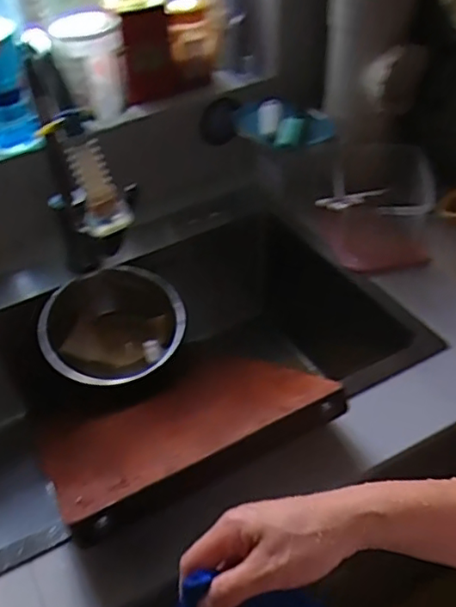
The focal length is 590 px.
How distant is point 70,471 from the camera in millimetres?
582

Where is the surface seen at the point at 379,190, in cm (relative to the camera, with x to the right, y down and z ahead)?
(23.0, -17.0, 92.3)

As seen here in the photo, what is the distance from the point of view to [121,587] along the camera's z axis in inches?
20.75

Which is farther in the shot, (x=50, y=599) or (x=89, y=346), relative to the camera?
(x=89, y=346)

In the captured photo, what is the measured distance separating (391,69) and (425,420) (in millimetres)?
514

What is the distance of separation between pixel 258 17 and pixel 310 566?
83.7 centimetres

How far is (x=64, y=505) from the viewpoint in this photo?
526mm

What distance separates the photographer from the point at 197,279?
105.8 centimetres

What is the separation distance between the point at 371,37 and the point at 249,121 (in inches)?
8.74

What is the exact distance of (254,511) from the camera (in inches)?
14.72

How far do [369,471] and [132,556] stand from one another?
26.5cm

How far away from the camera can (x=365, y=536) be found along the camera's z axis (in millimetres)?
357

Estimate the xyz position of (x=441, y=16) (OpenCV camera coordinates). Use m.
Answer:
(0.265, -0.354, 0.778)

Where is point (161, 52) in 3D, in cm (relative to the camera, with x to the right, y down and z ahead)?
(-10.1, -37.4, 91.2)

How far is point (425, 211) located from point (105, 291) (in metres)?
0.461

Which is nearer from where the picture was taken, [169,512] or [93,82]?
[169,512]

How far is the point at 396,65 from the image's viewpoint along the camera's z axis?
87.8 cm

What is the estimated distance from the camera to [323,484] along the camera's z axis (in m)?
0.620

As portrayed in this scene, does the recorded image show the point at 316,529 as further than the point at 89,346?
No

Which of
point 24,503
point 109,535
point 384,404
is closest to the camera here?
point 109,535

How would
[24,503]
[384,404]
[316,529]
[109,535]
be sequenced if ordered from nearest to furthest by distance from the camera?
[316,529]
[109,535]
[384,404]
[24,503]

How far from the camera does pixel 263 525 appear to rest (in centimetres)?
36.0

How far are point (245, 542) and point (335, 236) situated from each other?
1.992 ft
